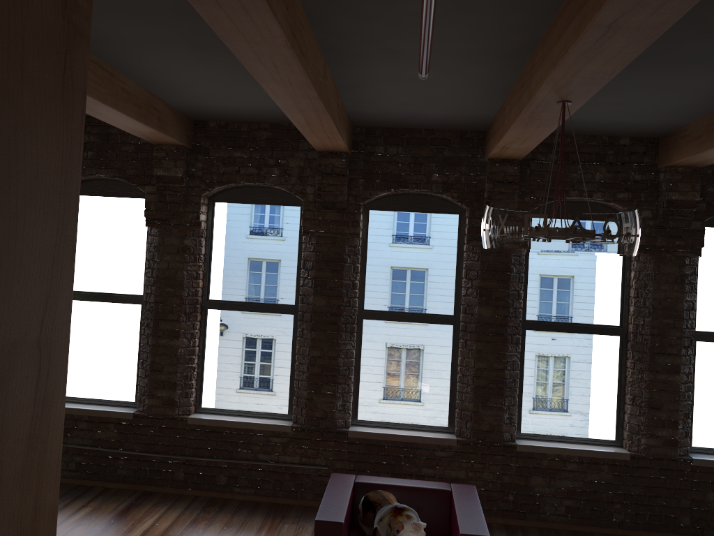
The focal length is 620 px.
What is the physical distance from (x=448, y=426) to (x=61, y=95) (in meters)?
5.14

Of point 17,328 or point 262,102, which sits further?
point 262,102

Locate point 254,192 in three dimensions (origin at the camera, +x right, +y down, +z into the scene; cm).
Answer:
(-96, -43, 578)

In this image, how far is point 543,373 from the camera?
217 inches

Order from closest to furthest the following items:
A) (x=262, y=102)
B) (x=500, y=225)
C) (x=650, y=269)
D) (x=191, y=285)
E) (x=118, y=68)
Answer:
(x=500, y=225) → (x=118, y=68) → (x=262, y=102) → (x=650, y=269) → (x=191, y=285)

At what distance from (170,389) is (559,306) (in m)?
3.60

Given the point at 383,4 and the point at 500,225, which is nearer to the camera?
the point at 383,4

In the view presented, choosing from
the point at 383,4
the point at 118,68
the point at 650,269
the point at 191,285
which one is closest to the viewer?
the point at 383,4

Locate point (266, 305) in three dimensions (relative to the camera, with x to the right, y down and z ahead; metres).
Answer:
(-0.84, 0.61, 5.75)

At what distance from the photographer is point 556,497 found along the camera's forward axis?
5.32 meters

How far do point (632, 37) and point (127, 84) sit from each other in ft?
10.9

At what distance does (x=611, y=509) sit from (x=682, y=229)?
2466 mm

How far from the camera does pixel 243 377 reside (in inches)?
226

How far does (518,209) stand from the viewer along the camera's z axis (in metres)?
3.05

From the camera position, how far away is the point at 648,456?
5.26 metres

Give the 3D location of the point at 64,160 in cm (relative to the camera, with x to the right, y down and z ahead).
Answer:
(-47, -13, 100)

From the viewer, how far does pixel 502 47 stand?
331cm

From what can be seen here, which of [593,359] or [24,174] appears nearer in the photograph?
[24,174]

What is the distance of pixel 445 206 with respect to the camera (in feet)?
18.5

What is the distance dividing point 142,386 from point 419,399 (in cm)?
255

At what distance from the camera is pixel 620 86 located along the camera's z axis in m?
3.89

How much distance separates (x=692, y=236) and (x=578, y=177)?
1070mm

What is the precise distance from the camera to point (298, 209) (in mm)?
5783
